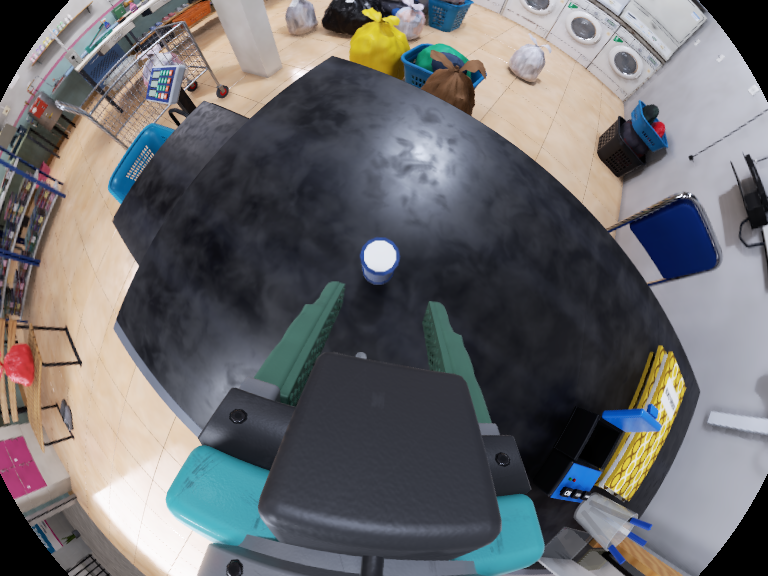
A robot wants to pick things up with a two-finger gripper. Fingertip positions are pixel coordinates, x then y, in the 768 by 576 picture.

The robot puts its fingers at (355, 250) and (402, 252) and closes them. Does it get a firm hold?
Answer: Yes

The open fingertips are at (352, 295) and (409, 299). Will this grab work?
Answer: No

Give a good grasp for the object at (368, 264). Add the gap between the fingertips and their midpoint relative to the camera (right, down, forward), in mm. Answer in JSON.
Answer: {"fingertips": [[350, 265], [406, 263]], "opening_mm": 51, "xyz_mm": [-5, -21, 233]}

